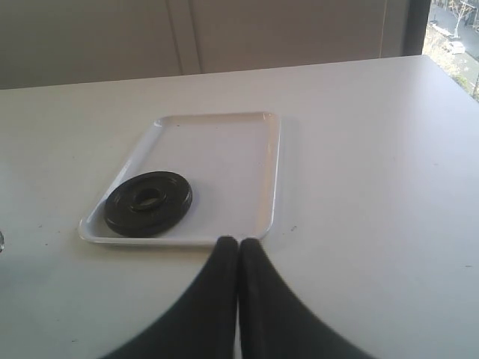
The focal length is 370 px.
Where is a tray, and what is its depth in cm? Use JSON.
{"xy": [225, 153], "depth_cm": 47.5}
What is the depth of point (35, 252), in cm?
37.4
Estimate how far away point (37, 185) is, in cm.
47.2
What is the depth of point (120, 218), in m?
0.38
